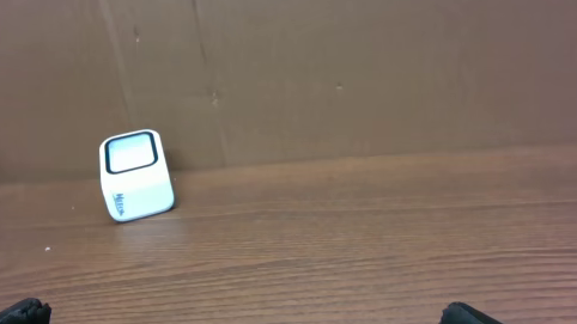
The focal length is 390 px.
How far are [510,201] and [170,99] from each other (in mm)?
489

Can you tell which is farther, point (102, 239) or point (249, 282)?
point (102, 239)

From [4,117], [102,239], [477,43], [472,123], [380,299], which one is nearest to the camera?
[380,299]

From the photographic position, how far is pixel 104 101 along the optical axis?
0.622 metres

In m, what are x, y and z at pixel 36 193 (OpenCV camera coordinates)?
(-0.439, 0.054, 0.635)

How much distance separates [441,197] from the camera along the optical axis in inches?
19.28

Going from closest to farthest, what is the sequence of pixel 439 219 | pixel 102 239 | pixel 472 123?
pixel 439 219
pixel 102 239
pixel 472 123

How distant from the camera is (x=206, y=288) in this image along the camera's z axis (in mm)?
374

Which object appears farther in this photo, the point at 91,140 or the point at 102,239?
the point at 91,140

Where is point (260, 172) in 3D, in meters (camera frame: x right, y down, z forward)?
(-0.046, 0.018, 0.614)

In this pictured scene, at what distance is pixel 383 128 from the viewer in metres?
0.608

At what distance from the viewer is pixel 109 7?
56.3cm

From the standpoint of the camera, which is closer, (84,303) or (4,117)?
(84,303)

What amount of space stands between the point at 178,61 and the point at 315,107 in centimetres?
22.0

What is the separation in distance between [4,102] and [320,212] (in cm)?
58.1

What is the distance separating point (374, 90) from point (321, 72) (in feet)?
0.267

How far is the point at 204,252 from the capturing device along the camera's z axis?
1.409ft

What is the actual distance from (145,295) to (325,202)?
245 millimetres

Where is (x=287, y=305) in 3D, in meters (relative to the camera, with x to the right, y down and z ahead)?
(-0.001, 0.129, 0.345)

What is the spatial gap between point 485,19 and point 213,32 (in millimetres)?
369

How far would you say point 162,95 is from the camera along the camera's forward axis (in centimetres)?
61.2

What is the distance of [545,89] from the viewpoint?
1.873 feet

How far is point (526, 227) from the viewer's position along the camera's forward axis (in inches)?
16.46
